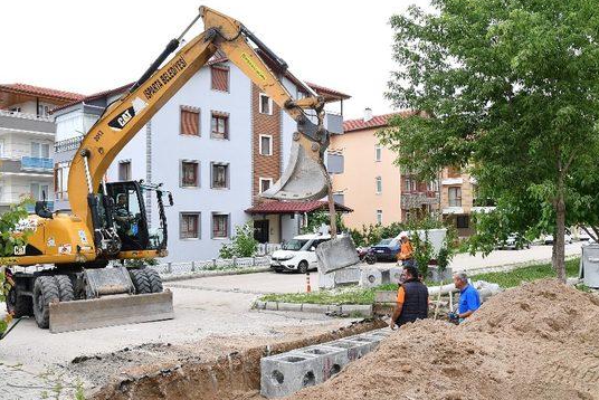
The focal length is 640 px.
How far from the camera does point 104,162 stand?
14.3m

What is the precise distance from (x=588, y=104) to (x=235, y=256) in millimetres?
20706

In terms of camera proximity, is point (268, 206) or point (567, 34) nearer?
point (567, 34)

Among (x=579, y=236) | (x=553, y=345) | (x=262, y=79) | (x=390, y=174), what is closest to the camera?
(x=553, y=345)

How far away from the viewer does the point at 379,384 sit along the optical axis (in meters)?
6.16

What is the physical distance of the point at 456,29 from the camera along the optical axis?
49.7ft

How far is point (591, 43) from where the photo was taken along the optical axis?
44.3 ft

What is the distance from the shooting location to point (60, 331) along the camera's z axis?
12.2m

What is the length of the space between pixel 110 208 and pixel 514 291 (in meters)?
8.75

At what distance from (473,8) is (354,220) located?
37086 millimetres

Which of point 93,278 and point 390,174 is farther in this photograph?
point 390,174

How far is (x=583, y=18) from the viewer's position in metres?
13.4

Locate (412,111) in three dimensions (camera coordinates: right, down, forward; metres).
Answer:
(2.96, -2.32, 16.86)

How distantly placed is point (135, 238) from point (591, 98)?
10.4m

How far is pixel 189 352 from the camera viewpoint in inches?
366

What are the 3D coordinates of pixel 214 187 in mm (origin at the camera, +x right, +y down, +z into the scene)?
(-4610, -692, 34474)

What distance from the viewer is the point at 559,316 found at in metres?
9.12

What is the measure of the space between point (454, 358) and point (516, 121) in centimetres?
902

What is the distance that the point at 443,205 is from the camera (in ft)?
185

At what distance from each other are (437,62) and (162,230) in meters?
7.95

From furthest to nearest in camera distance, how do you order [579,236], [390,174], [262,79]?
1. [579,236]
2. [390,174]
3. [262,79]

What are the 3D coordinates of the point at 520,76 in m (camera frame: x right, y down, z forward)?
(4.82, -2.70, 14.18)
